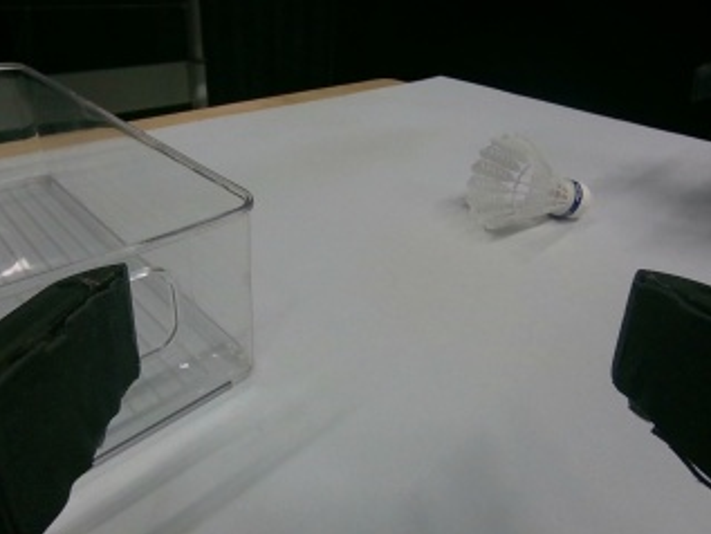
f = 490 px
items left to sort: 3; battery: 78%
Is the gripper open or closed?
Open.
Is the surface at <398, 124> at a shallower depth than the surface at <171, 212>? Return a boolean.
False
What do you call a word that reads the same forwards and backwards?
A palindrome.
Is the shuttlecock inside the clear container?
No, it's outside it.
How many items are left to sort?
3 items
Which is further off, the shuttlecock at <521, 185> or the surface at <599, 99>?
The surface at <599, 99>.
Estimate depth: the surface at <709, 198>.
404 millimetres.
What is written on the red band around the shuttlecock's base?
The band is blue, not red.
